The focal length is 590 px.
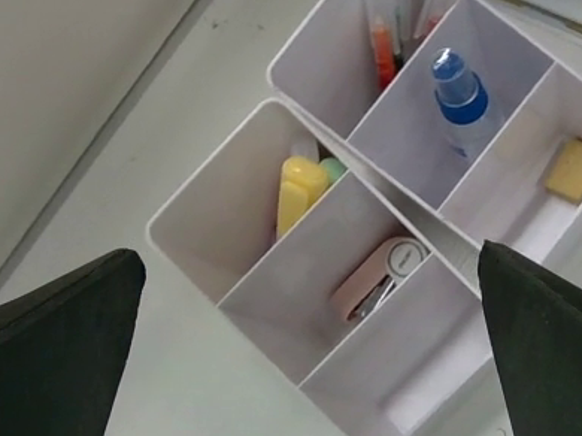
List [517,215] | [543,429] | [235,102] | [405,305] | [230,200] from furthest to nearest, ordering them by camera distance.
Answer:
[235,102] → [517,215] → [230,200] → [405,305] → [543,429]

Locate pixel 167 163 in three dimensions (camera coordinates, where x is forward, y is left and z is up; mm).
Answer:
(475, 97, 44)

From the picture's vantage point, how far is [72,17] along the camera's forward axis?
0.459m

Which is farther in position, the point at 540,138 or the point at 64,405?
the point at 540,138

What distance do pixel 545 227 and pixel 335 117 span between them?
13.8 cm

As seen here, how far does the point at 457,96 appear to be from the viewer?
0.254 metres

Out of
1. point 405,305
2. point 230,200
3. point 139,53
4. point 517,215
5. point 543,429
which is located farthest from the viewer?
point 139,53

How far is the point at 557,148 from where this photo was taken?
1.106ft

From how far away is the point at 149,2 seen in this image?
49.8 cm

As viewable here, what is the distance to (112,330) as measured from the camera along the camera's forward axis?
134mm

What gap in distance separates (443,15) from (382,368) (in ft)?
0.621

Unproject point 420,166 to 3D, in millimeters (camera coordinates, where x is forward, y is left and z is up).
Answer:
(335, -74, 30)

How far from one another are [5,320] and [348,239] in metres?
0.233

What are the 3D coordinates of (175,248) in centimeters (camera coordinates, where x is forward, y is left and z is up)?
(30.2, 5.8, -1.5)

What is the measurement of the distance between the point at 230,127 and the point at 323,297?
0.170 meters

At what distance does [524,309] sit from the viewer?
114 mm

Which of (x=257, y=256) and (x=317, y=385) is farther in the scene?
(x=257, y=256)

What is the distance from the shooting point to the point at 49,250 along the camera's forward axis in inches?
20.01

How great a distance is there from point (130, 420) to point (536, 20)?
39.8 cm

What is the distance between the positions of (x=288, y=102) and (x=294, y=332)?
0.429 ft

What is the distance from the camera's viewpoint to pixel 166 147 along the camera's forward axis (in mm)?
480

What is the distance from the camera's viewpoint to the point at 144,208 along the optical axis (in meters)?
0.475

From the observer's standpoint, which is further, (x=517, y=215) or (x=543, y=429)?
(x=517, y=215)
